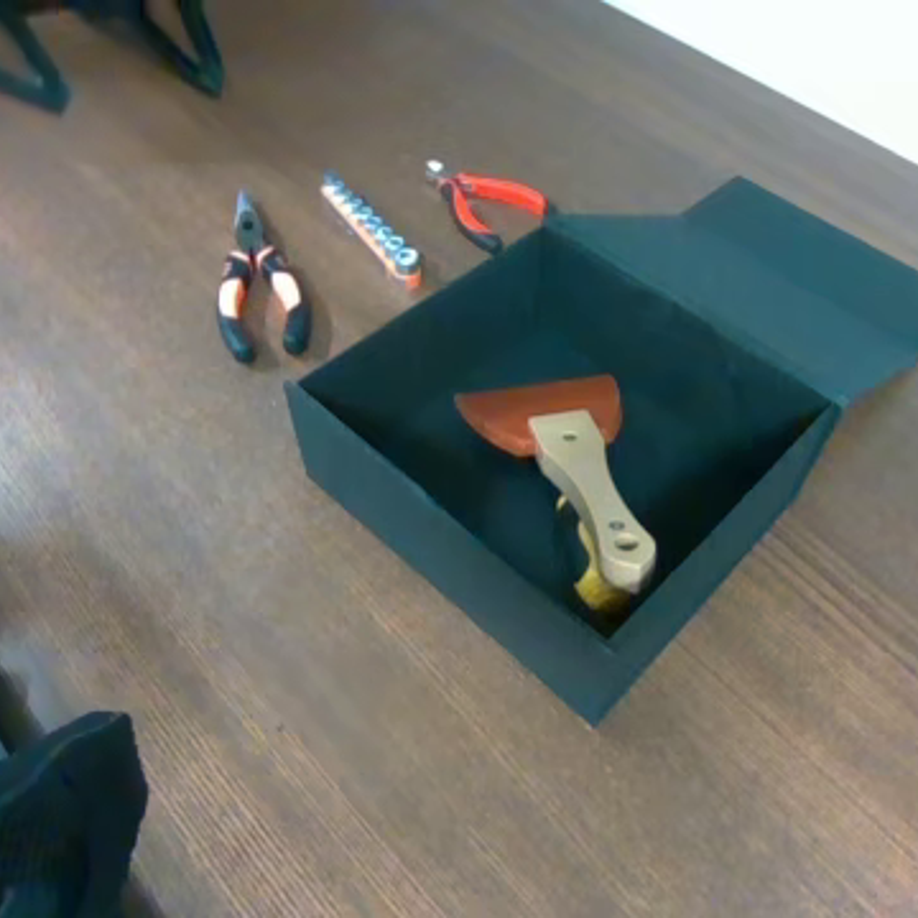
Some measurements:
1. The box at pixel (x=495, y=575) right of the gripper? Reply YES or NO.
NO
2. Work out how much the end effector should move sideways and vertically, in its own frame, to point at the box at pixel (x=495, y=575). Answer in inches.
0.8 inches left, 4.6 inches down
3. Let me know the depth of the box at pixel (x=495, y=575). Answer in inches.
13.6 inches
